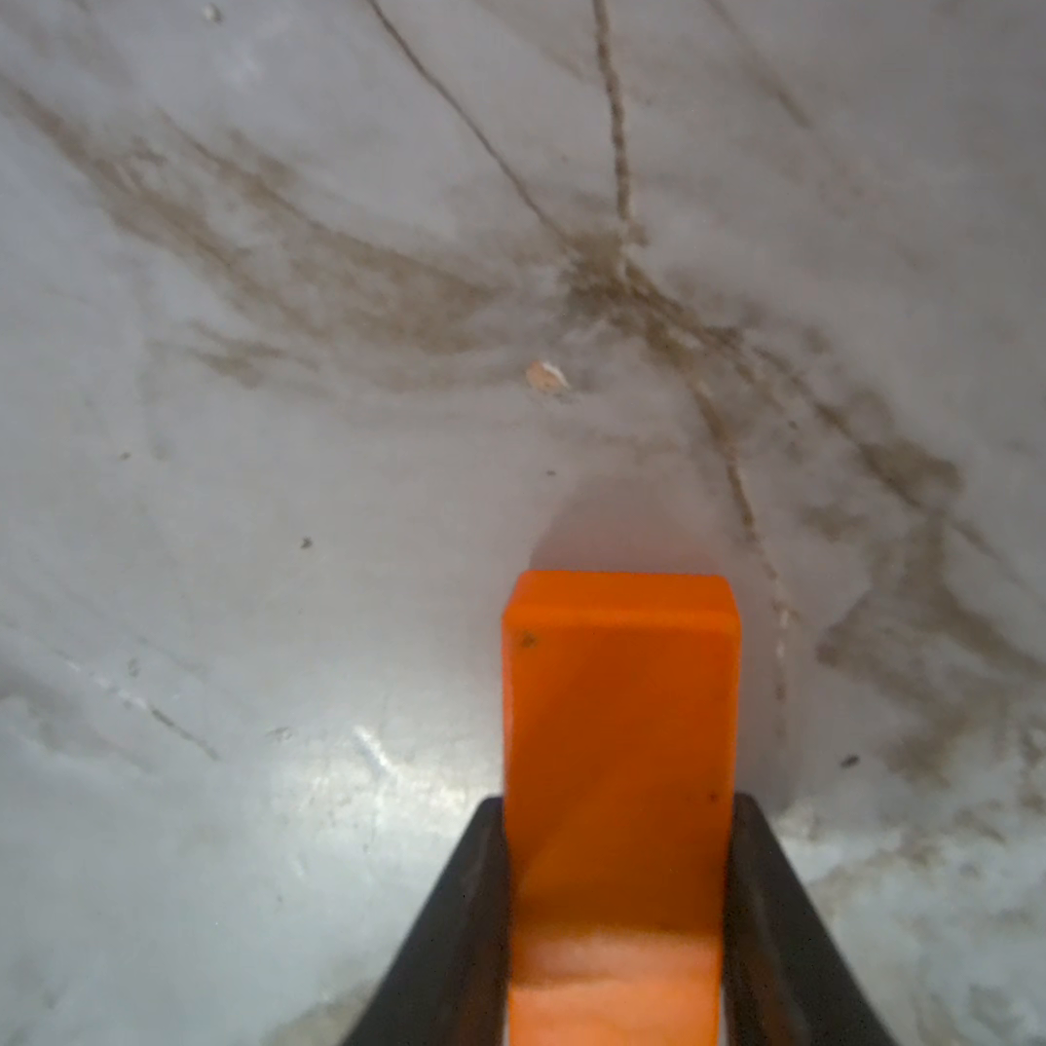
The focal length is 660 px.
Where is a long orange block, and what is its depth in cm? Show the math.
Position in the image: (621, 666)
Edges: (504, 808), (730, 808)
Size in the image = 730 - 504 = 226 px
True size ≈ 2.8 cm
Distance from the camera = focal length × true size / size in the image = 660 × 2.8 / 226 = 8.2 cm
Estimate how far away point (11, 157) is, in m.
0.086
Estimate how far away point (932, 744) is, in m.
0.093
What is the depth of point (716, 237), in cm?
8.2
